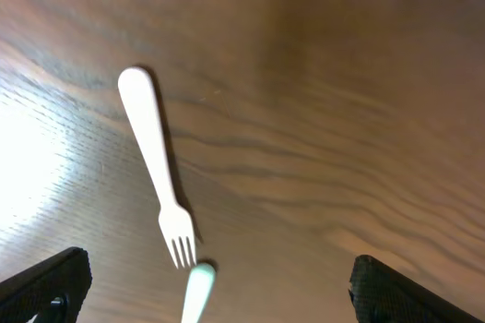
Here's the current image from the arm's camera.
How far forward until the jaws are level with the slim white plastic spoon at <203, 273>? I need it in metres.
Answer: 0.130
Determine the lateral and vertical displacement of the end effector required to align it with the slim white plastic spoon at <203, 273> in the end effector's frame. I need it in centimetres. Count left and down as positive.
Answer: (1.3, 12.7)
